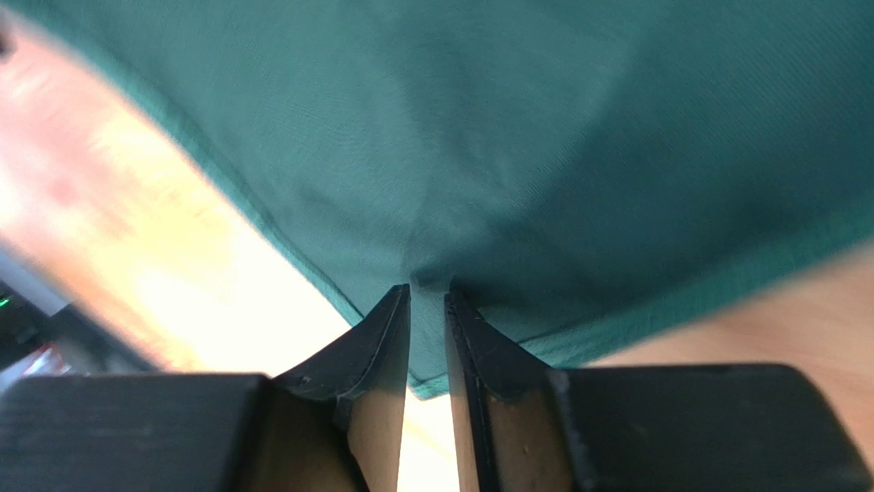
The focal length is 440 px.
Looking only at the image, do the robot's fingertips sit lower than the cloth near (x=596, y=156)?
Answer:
Yes.
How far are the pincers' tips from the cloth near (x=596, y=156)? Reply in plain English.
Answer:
The distance from the fingertips to the cloth is 7.0 cm.
